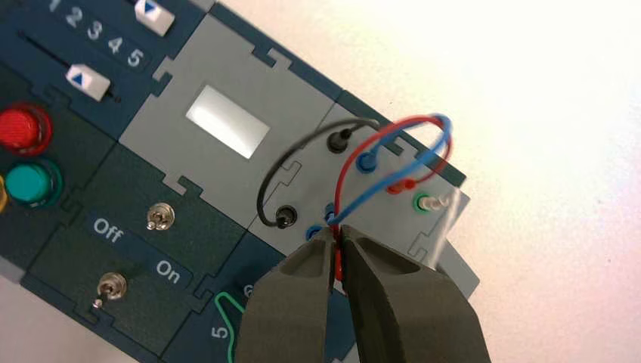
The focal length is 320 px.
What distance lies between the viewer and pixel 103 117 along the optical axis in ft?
0.66

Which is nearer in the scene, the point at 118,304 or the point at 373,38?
the point at 118,304

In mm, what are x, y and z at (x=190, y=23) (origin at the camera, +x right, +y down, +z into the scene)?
(-79, -101, 202)

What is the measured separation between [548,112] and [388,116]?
0.15 m

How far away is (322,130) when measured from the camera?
20.1cm

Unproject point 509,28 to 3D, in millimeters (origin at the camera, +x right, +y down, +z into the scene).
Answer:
(181, -145, 298)

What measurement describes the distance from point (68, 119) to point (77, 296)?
0.367 ft

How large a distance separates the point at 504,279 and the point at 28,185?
0.38 meters

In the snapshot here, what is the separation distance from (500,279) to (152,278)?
29.6 cm

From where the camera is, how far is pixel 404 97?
0.29 metres

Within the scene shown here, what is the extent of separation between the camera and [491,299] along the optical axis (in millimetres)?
300

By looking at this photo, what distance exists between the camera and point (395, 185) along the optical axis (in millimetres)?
204

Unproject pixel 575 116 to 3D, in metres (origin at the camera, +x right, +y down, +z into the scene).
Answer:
(0.245, -0.063, 0.300)

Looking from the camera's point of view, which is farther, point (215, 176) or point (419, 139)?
point (419, 139)

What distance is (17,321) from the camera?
285 millimetres

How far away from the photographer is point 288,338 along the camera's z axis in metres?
0.07

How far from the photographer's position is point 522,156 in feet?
0.98

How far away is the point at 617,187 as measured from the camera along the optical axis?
30.3 cm

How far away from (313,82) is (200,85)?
0.07 metres

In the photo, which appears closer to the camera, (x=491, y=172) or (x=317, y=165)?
(x=317, y=165)

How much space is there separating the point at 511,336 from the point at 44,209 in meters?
0.39
